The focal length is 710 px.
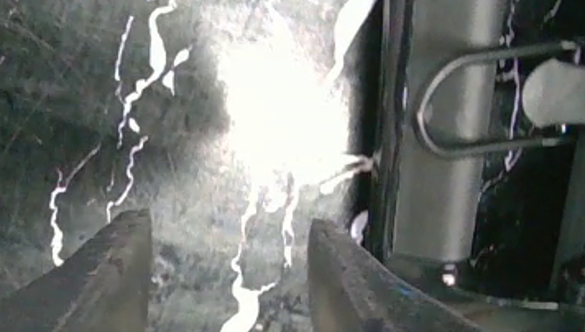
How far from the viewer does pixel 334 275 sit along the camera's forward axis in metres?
0.108

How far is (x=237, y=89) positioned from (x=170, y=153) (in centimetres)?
2.3

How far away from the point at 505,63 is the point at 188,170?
0.085m

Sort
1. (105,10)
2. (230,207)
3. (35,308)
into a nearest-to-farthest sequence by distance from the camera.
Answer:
(35,308)
(105,10)
(230,207)

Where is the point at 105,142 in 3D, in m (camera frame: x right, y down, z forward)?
(-0.046, -0.006, 0.170)

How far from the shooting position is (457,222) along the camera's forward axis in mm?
186

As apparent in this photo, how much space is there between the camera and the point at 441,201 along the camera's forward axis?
18.4 centimetres

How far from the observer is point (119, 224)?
0.437ft

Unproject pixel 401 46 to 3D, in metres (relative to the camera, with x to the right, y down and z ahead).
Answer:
(0.026, -0.028, 0.171)

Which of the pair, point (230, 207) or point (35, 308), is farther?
point (230, 207)

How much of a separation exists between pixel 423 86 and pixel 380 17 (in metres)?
0.023

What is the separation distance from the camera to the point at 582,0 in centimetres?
19.9

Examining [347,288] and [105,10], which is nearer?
[347,288]

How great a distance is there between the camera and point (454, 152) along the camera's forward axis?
0.172 m

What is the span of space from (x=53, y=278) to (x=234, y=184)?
0.086 m

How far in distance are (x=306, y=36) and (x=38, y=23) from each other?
0.210 feet

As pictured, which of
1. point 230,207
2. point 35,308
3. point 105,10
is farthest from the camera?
point 230,207

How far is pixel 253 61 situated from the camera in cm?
17.4

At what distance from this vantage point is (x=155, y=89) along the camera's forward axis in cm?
16.9

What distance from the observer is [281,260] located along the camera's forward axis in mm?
200

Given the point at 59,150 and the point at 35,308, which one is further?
the point at 59,150

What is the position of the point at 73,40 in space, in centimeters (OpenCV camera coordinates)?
(-5.0, -2.9, 15.8)

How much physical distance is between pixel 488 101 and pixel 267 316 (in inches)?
3.41
